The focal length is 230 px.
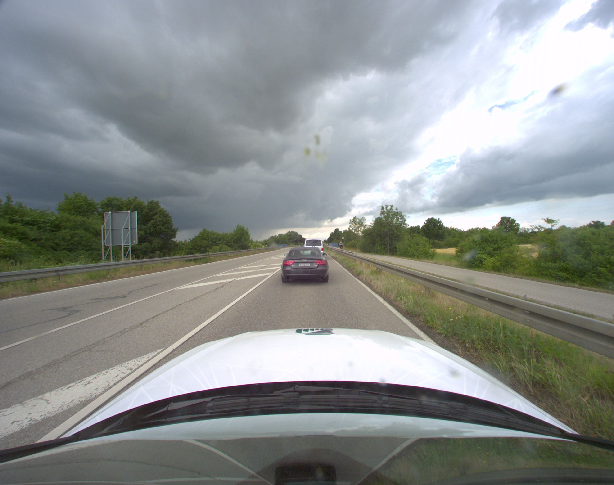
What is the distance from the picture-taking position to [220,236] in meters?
38.5

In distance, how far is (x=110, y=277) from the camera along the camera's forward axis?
10.5m

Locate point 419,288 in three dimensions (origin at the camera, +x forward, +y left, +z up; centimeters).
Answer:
(570, -269, -116)

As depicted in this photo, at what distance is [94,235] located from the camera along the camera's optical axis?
70.7 ft

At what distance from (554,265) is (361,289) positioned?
775 centimetres

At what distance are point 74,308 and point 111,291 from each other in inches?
92.5

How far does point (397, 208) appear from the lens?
91.7 ft

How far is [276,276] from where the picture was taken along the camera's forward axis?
1067cm

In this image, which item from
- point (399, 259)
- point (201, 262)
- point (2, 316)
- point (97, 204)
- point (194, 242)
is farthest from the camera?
point (194, 242)

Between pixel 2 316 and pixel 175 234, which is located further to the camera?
pixel 175 234

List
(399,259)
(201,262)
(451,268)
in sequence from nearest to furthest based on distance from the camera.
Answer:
(451,268) < (201,262) < (399,259)

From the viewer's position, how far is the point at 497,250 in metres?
13.0

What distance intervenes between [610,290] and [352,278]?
25.0ft

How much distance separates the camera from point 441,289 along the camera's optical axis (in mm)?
4687

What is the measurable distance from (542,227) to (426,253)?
11.4 m

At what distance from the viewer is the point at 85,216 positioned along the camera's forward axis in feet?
79.5

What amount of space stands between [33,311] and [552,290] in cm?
1404

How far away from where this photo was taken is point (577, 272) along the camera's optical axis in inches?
325

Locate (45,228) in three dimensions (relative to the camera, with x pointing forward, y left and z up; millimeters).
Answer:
(18007, 20864, 962)

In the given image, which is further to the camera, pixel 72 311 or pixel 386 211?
pixel 386 211

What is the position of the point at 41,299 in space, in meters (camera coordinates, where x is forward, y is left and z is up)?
(6.74, 7.92, -1.69)

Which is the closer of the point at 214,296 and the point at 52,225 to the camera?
the point at 214,296

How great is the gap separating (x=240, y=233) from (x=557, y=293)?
40.1 metres
